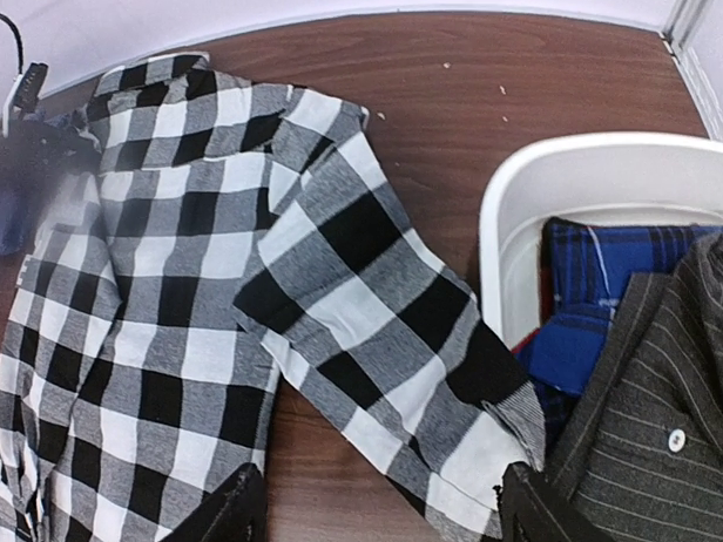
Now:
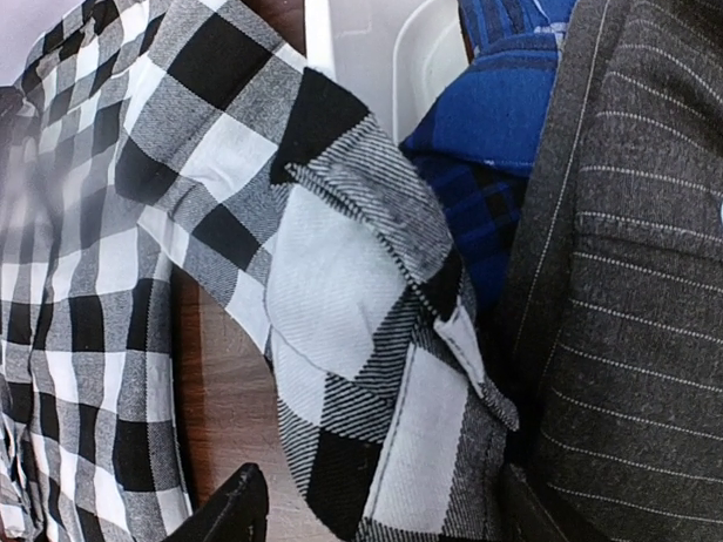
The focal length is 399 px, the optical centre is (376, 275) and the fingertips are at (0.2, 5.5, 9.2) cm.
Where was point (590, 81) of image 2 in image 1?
[623, 353]
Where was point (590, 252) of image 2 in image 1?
[602, 451]
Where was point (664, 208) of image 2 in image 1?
[643, 436]
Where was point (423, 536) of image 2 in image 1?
out of view
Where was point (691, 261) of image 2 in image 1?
[649, 461]
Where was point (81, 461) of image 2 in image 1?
[134, 516]
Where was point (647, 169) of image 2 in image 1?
[640, 418]
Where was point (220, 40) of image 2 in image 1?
[369, 218]
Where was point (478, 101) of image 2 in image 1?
[558, 347]
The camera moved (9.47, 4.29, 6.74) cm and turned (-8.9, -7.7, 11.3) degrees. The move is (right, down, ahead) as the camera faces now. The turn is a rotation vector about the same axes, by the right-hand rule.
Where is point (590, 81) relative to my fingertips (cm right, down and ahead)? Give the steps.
Same point in image 1: (623, 353)
Lens distortion: too large to triangulate
Depth by eye ~ 9.7 cm
Right of the camera ~ 6.4 cm
Down from the camera ~ -5.8 cm
Offset = (right, down, depth) - fingertips = (6.4, -5.8, 9.7) - (0.2, 5.5, 9.2) = (6.2, -11.3, 0.5) cm
Is that point where the fingertips would close? no
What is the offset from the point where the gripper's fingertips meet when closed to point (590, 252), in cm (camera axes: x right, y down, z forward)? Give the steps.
Same point in image 1: (602, 451)
Lens distortion: too large to triangulate
Depth by eye ~ 8.8 cm
Right of the camera ~ 5.3 cm
Down from the camera ~ -0.6 cm
Offset = (right, down, depth) - fingertips = (5.3, -0.6, 8.8) - (0.2, 5.5, 9.2) = (5.1, -6.1, -0.4) cm
Is that point where the fingertips would close? no
